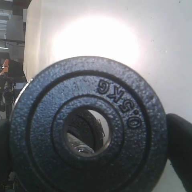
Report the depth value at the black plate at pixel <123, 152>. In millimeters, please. around 96 millimeters
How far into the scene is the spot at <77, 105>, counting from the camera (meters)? around 0.095 meters
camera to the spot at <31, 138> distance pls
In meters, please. around 0.093 meters
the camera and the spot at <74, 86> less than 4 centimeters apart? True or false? false
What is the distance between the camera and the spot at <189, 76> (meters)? around 0.160 meters
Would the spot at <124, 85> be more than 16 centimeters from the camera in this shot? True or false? false
